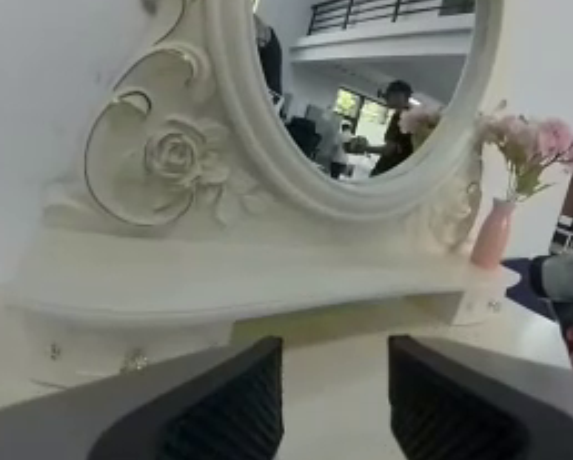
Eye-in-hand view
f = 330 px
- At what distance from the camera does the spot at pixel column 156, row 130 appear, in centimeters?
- 30.8 cm.
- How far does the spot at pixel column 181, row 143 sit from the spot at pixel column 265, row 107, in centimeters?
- 9.6 cm.
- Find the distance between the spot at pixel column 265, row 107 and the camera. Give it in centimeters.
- 33.9 cm.
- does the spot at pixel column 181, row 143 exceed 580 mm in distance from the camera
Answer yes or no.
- No.
